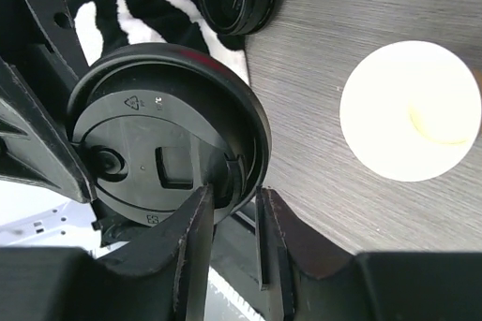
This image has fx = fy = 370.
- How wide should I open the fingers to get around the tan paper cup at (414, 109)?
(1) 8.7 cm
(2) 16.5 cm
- 1
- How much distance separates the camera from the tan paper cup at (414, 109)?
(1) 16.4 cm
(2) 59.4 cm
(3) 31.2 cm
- 3
